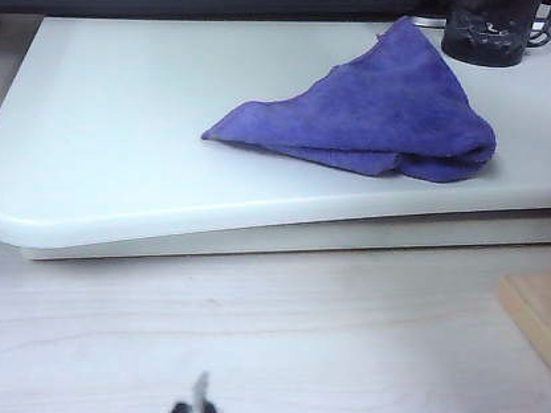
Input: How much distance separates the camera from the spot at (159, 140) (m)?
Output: ~0.379 m.
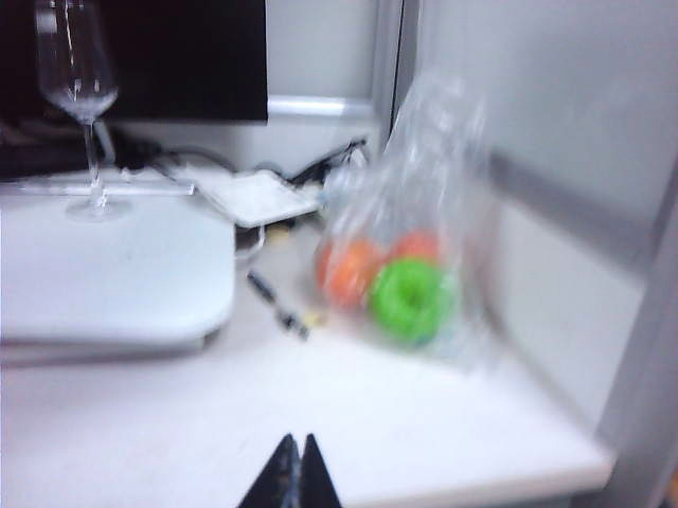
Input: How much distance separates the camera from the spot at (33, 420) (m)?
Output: ~0.347 m.
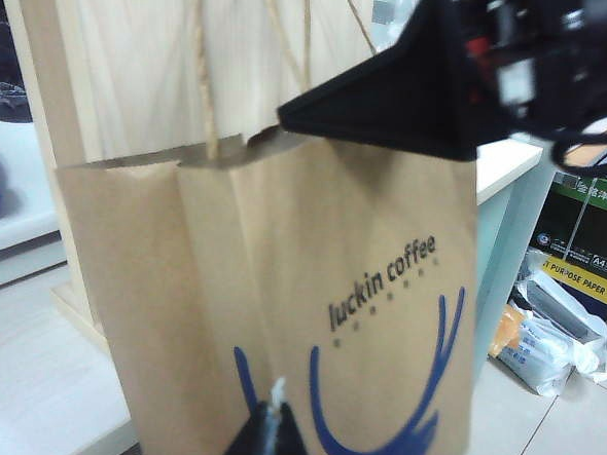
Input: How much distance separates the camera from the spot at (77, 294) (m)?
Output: ~0.312 m.
